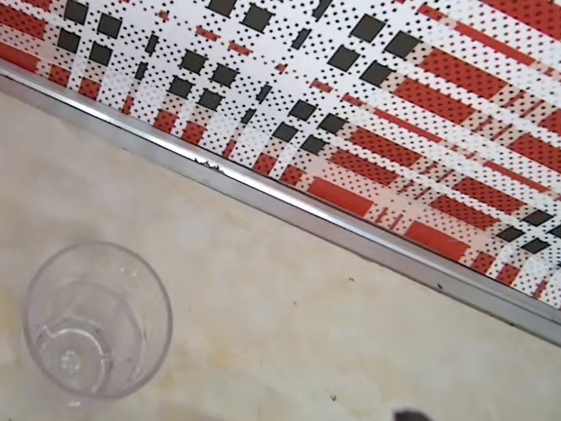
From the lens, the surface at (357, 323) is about 51 cm away.
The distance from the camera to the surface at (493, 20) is 43 cm.
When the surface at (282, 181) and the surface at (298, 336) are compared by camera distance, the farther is the surface at (282, 181).
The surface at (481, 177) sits 56 cm from the camera.
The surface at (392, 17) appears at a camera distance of 43 cm.
